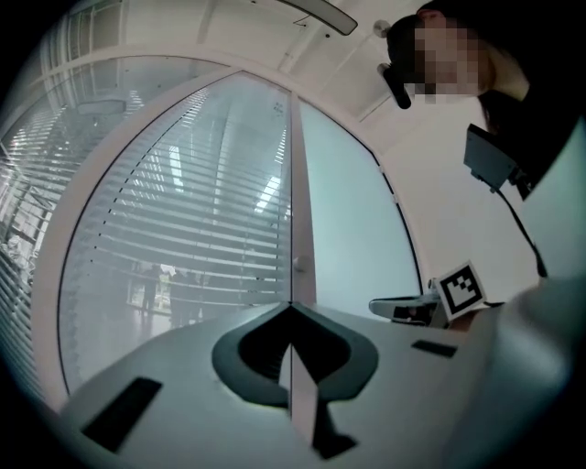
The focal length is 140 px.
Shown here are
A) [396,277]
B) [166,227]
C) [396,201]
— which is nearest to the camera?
[166,227]

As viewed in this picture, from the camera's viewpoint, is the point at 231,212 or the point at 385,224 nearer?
the point at 231,212

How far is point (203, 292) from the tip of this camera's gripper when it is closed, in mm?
164

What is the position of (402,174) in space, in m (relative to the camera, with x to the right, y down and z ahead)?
(1.110, -0.602, 1.112)

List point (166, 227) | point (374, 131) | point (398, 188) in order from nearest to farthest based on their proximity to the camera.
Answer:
point (166, 227), point (398, 188), point (374, 131)

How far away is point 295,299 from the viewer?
228mm

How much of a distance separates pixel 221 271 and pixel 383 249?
62.5 cm

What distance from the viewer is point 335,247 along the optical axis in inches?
15.32

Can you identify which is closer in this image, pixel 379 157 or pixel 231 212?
pixel 231 212

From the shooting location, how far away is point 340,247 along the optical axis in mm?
401

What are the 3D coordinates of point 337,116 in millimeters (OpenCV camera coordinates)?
(400, -1044, 976)

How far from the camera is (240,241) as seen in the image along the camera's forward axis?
0.779ft

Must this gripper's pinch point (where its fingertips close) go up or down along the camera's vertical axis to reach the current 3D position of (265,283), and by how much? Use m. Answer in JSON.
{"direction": "down", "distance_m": 0.034}

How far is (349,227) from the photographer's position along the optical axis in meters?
0.463

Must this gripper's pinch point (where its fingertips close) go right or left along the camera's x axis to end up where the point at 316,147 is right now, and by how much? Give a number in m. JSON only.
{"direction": "right", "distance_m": 0.100}

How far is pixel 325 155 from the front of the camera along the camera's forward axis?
579 mm

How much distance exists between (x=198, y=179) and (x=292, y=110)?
2.053 feet

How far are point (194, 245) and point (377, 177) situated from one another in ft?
3.855

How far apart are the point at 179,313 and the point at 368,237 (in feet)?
1.974

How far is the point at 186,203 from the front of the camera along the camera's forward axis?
0.681 feet

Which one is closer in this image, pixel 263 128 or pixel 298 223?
pixel 298 223

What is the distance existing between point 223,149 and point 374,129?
2328 millimetres

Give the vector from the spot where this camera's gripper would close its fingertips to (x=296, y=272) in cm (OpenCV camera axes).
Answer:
(-0.1, 1.8, 14.1)

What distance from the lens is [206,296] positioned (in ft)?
0.592

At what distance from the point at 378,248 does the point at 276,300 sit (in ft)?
1.633

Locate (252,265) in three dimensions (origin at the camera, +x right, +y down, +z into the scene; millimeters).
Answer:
(-70, 55, 234)

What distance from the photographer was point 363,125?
1789 millimetres
